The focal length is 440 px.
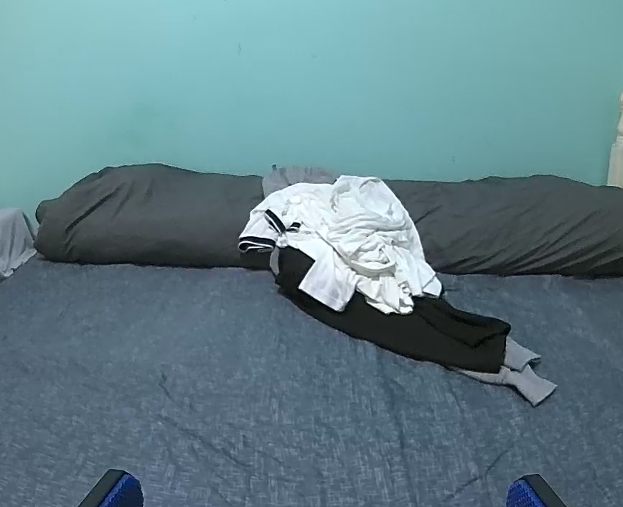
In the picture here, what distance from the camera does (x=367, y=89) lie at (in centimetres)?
122.3

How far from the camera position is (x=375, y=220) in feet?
3.123

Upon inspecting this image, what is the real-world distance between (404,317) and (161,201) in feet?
2.171

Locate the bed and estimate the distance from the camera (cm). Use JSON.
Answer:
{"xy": [251, 428], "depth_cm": 56.0}

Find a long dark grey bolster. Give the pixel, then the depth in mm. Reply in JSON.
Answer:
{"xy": [538, 223], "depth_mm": 1036}

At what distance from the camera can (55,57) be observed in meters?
1.158

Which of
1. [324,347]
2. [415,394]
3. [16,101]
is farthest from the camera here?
[16,101]

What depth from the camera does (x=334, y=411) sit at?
23.52 inches

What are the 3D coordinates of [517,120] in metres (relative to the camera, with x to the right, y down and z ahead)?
(0.622, -0.439, 1.229)

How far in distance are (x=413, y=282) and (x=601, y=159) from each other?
0.933 metres

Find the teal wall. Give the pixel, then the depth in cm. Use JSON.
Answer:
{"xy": [265, 11], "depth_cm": 114.8}

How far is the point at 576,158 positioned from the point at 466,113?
1.348 feet

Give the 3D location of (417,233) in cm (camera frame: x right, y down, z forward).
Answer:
(25.2, -5.2, 104.3)

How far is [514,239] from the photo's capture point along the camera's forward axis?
1027 mm

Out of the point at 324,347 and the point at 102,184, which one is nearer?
the point at 324,347

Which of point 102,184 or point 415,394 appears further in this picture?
point 102,184

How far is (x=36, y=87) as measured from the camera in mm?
1187

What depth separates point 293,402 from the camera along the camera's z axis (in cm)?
61.4

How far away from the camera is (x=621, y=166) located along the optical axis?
117.9 centimetres

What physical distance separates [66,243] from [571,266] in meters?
1.311
